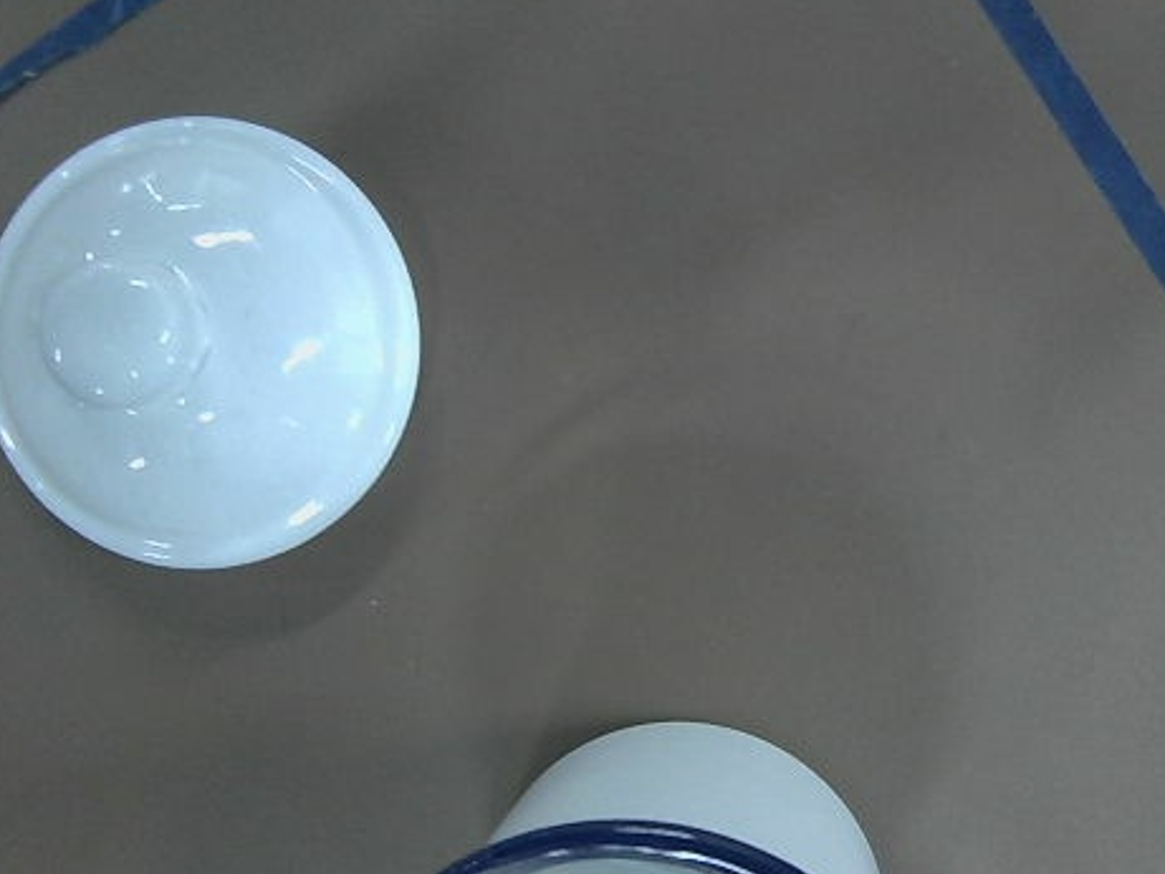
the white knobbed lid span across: 0.106 metres
